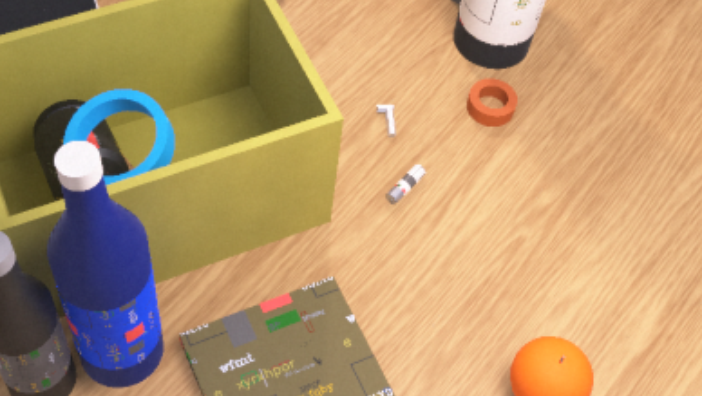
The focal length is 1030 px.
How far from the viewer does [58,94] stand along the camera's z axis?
0.986m

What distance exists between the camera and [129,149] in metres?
1.050

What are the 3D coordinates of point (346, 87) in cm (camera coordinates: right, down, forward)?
(-0.5, -12.1, 112.2)

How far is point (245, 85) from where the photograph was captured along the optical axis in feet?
3.628

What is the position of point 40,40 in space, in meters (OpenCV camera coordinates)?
(-0.282, -0.143, 0.917)

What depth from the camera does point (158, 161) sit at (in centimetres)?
89.0

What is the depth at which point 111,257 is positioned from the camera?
74.8 centimetres

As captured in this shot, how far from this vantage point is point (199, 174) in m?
0.856

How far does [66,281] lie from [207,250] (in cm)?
22.0

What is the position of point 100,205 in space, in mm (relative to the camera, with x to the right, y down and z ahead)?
(-176, 5, 713)

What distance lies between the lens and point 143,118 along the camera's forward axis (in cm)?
107.3

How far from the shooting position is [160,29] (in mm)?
975

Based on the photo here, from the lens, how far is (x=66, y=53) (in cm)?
94.4
